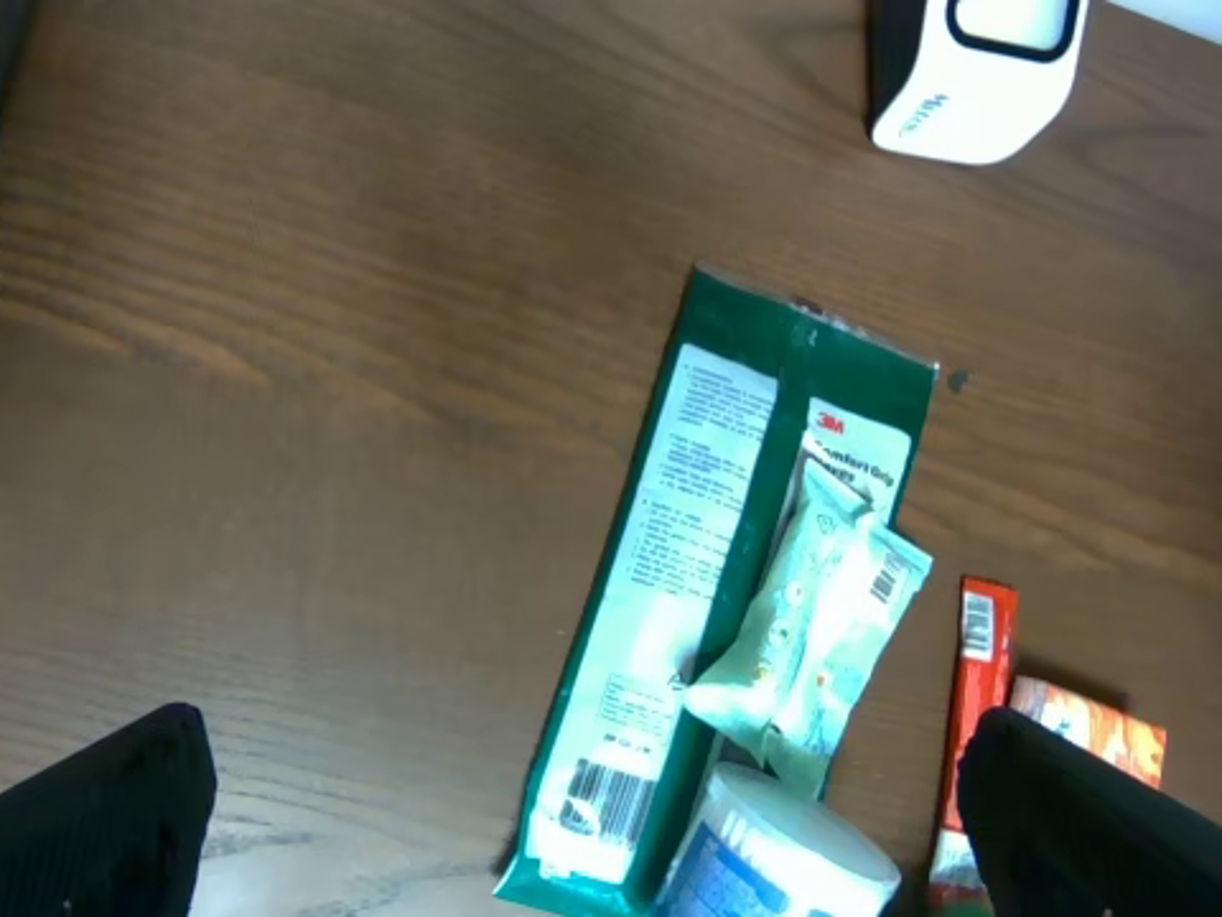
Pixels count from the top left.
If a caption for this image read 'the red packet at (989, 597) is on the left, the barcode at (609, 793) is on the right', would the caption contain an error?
yes
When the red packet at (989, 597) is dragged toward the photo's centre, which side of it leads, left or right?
left
